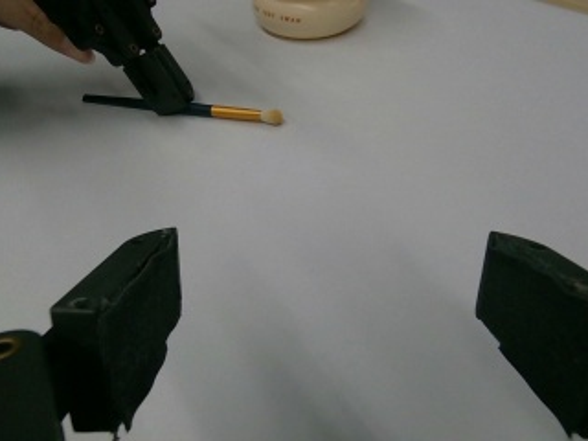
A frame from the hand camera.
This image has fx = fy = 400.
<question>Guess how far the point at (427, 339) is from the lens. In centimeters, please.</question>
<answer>about 16.2cm</answer>
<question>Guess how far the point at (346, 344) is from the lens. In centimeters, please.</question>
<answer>about 16.3cm</answer>
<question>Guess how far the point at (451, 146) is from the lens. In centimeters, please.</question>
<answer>about 24.2cm</answer>
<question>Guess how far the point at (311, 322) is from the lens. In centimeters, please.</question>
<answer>about 17.0cm</answer>
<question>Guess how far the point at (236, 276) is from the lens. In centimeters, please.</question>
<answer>about 18.8cm</answer>
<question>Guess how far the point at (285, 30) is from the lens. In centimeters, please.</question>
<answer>about 33.3cm</answer>
